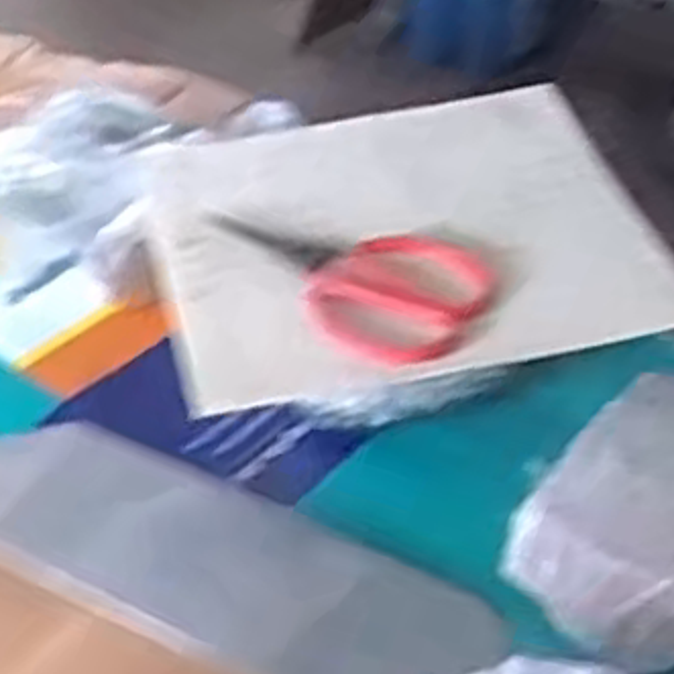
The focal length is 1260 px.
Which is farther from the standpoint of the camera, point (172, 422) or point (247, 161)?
point (247, 161)

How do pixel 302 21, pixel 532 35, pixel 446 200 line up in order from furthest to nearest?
pixel 302 21
pixel 532 35
pixel 446 200

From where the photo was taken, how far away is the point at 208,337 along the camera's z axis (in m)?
0.703

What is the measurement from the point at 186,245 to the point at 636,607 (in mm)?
334

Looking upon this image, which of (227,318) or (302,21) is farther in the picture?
(302,21)

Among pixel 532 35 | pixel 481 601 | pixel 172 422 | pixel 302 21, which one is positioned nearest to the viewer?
pixel 481 601

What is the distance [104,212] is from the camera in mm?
846

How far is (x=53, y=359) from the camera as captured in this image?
0.796m

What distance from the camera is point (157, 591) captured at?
2.162ft

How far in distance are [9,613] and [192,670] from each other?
10.5cm

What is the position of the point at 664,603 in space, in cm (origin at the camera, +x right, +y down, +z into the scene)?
(15.3, 12.5, 60.0)

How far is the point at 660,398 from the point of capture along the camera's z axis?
0.684 metres

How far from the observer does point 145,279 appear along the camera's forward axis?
0.810 m

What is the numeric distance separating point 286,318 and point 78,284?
22.2 centimetres

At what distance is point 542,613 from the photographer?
63.9 centimetres

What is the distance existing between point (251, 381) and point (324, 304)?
2.40 inches

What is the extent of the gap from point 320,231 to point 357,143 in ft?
0.260

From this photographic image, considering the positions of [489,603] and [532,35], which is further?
[532,35]

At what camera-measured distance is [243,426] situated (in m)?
0.724

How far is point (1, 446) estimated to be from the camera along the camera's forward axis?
72.1 cm

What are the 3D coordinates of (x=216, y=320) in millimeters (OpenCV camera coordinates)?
(-67, -9, 707)

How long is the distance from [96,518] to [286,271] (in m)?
0.177

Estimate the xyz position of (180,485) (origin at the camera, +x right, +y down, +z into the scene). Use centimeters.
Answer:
(-8.9, 8.4, 70.9)
